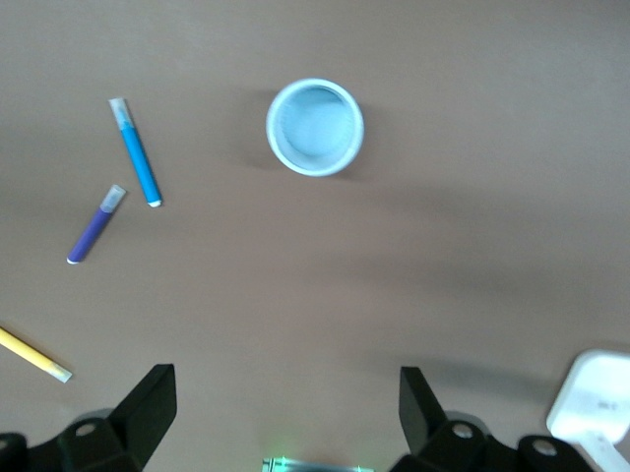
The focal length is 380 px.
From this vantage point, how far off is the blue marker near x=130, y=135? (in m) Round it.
It's roughly 0.45m from the lens.
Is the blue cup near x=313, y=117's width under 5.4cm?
no
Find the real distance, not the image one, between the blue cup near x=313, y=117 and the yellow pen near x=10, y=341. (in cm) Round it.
Close to 55cm.
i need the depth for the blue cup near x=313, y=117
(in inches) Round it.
Roughly 18in.
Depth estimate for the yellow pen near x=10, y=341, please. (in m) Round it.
Depth: 0.56m.
